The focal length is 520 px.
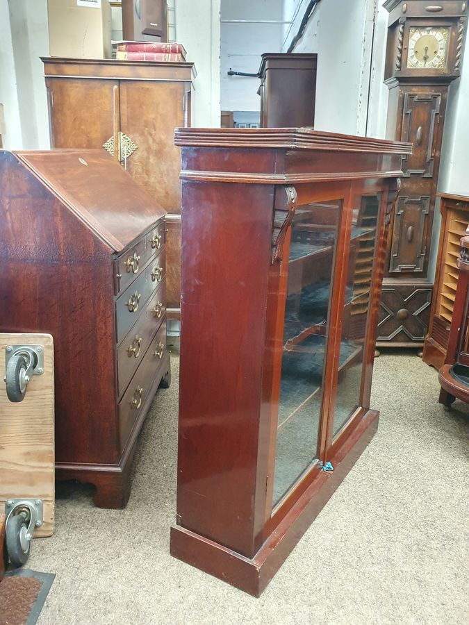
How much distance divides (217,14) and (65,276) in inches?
134

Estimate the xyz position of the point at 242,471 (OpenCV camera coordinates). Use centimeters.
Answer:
(2, 46, 153)

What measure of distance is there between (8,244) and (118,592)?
3.80 feet

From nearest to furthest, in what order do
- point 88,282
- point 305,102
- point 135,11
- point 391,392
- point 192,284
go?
1. point 192,284
2. point 88,282
3. point 391,392
4. point 135,11
5. point 305,102

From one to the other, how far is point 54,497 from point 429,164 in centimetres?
289

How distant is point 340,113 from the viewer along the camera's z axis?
5250mm

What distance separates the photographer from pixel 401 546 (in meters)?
1.82

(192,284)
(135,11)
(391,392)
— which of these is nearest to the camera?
(192,284)

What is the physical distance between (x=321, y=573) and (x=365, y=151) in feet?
4.62

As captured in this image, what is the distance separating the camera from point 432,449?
2443mm

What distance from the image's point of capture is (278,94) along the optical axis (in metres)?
5.70

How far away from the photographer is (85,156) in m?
2.40

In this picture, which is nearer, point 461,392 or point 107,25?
point 461,392

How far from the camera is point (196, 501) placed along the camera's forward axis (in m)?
1.65

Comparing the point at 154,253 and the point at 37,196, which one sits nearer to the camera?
the point at 37,196

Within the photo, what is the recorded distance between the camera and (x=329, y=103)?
5.67 metres

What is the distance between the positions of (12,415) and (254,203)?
1.12m

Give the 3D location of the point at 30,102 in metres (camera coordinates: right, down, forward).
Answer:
(-1.59, -1.64, 4.11)

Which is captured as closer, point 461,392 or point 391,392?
point 461,392

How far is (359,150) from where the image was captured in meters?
1.73

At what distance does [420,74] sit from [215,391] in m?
2.68

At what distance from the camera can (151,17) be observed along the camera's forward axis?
3824 millimetres

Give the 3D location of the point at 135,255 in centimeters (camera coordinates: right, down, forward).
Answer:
(-38, -22, 203)
